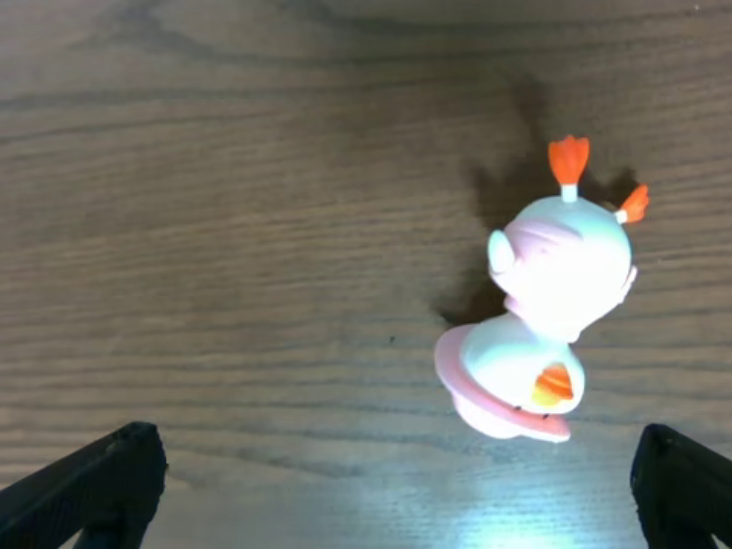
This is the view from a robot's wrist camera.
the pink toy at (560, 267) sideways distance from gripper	Right: 66 millimetres
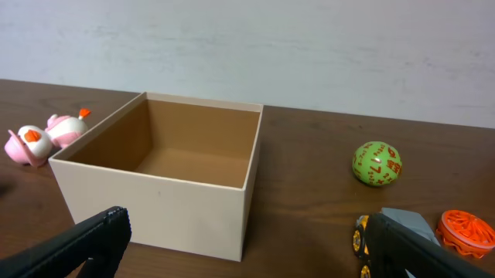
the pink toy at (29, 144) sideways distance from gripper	Left: 303 millimetres
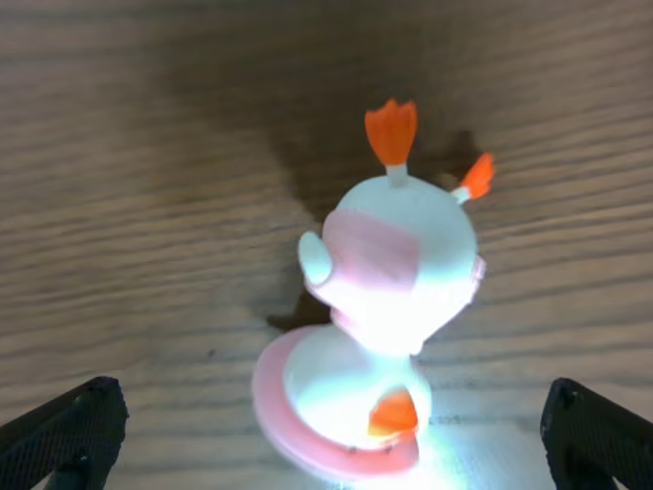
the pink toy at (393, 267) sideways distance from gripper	Right: 21 millimetres
